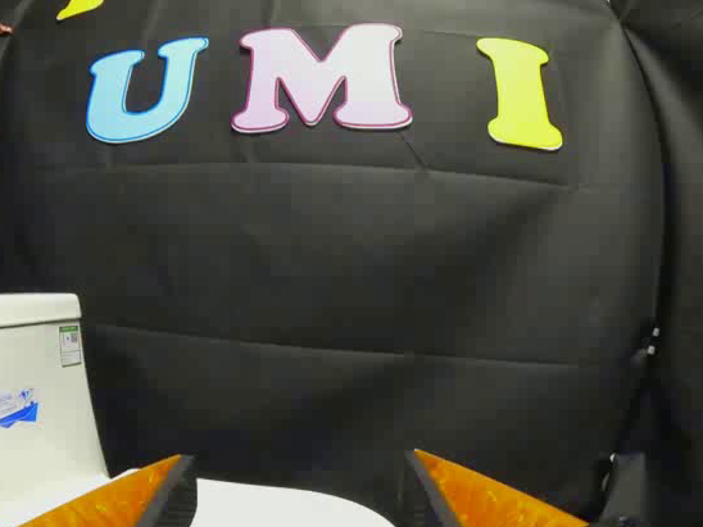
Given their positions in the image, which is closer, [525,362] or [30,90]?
[525,362]

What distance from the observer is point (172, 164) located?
82.1 centimetres

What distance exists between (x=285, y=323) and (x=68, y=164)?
69.7 centimetres

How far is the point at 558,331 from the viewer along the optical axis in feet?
2.537

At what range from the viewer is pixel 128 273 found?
0.806 m

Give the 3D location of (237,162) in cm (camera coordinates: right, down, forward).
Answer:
(-22.7, -24.1, 81.6)

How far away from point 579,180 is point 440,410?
620 mm

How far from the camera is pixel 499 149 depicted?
80.0 centimetres

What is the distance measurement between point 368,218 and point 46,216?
76.7cm

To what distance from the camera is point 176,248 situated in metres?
0.807

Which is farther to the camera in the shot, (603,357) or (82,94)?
(82,94)

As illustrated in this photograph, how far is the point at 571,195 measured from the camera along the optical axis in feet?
2.588

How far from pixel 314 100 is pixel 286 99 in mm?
61

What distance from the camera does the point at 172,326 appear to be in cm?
79.6

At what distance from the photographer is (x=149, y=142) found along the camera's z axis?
2.715 feet

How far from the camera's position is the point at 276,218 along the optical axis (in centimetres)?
80.6

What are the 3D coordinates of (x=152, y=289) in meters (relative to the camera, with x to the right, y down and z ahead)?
(-0.413, 0.057, 0.803)

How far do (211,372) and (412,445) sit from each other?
0.445 metres

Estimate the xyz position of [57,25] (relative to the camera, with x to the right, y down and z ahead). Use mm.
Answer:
(-891, -916, 874)

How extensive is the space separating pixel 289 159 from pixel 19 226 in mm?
722
